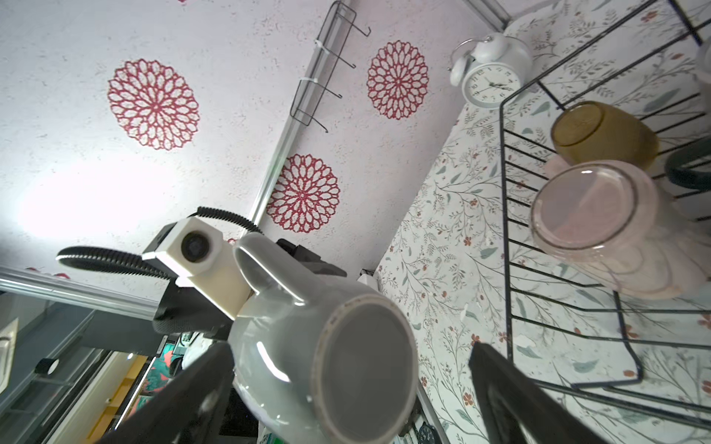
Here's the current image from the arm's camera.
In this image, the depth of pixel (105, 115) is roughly 52.5 cm.
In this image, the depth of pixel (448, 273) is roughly 49.2 cm.
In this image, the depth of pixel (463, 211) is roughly 51.4 cm.
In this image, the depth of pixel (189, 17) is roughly 50.4 cm.
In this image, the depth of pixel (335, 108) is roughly 62.7 cm.
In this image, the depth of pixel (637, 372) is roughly 24.2 cm.
